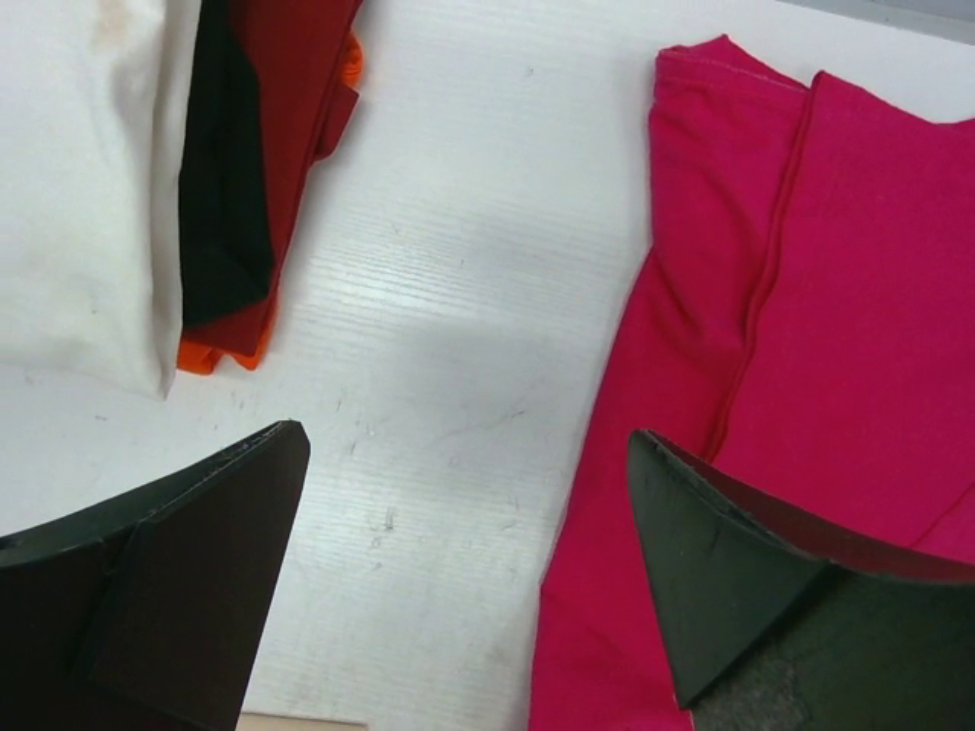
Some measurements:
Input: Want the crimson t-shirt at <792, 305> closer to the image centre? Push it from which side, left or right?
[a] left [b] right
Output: b
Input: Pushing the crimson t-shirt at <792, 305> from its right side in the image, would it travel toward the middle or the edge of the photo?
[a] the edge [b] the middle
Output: b
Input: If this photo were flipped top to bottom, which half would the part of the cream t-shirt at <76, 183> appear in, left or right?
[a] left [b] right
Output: a
